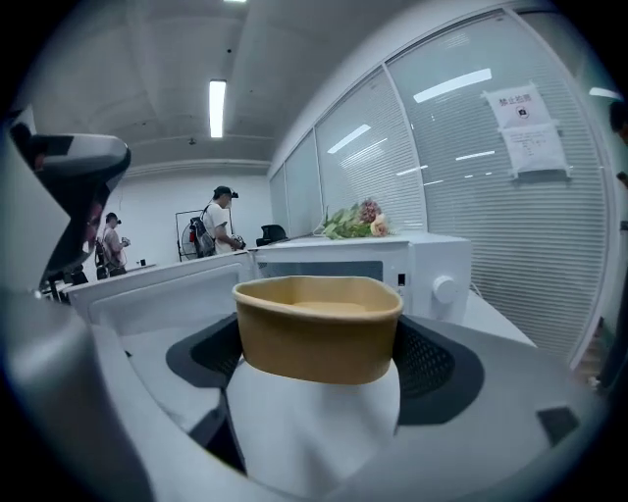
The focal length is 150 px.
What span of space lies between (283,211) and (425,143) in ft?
9.838

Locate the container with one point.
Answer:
[320,328]

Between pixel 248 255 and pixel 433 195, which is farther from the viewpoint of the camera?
pixel 433 195

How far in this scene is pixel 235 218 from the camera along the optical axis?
3.752 meters

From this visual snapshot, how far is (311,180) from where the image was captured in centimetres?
207.9

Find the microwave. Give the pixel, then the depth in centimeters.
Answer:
(412, 270), 22.4 centimeters

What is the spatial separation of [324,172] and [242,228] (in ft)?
9.831

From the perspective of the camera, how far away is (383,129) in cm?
96.9

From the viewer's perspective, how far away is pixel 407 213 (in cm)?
97.8

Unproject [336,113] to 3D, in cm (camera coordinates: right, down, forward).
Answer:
(24.2, -156.6, 136.8)

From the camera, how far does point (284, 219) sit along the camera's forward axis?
131.75 inches

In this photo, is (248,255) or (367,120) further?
(367,120)

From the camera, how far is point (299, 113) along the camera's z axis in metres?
2.014

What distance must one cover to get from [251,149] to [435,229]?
464.7 cm

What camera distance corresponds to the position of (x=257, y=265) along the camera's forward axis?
0.386m

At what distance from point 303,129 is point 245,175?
2.595 meters

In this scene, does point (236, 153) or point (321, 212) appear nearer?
point (321, 212)

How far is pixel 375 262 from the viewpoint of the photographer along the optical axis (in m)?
0.278

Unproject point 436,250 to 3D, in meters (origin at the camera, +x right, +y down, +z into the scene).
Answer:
(0.192, 0.005, 0.197)
